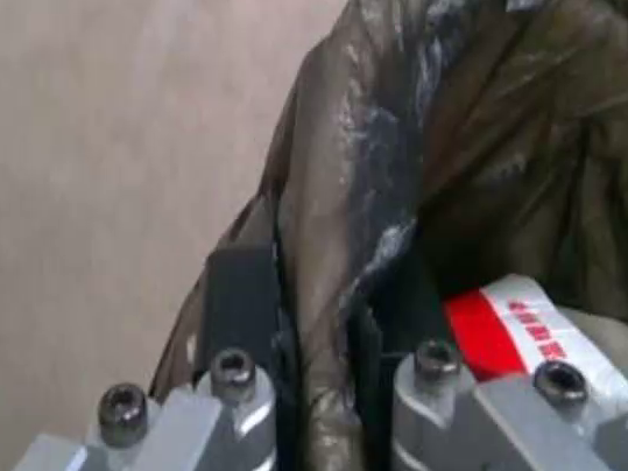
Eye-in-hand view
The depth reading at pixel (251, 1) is 84.8 cm.
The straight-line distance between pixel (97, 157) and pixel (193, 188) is 12.3 cm.
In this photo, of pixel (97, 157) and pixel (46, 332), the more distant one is pixel (97, 157).
